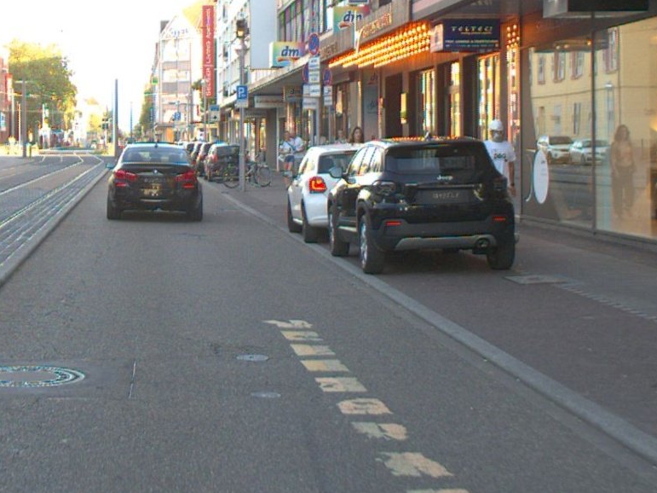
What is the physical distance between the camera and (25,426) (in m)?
7.47

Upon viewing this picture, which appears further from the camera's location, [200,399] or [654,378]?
[654,378]

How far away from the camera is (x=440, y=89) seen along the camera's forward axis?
31.2 m

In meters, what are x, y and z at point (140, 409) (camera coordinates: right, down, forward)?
(-1.09, 0.91, 8.01)

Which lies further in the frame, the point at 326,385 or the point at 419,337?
the point at 419,337

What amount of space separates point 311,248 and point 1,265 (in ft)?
20.0

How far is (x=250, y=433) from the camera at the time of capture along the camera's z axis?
293 inches

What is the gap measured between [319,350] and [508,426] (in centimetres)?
278

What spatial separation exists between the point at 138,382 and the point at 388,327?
3.49 m

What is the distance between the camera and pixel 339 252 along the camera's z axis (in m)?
19.0

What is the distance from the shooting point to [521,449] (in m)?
7.40

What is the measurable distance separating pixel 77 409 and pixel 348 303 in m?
6.03

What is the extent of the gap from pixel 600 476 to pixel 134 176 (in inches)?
779

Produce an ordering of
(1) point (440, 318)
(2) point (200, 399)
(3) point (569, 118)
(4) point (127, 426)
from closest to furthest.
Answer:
(4) point (127, 426) → (2) point (200, 399) → (1) point (440, 318) → (3) point (569, 118)

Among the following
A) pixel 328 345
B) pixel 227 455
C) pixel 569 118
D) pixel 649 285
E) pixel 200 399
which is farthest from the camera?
pixel 569 118

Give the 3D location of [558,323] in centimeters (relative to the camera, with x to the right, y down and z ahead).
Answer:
(192, 61, 1200)

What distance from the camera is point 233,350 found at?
10.5 meters

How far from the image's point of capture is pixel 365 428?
305 inches

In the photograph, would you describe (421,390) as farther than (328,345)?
No

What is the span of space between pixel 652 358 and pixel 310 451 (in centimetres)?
385

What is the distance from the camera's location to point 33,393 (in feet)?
27.5

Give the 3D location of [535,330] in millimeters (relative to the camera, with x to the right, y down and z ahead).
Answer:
(1678, 641, 11621)

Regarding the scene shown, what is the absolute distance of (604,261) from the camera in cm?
1721
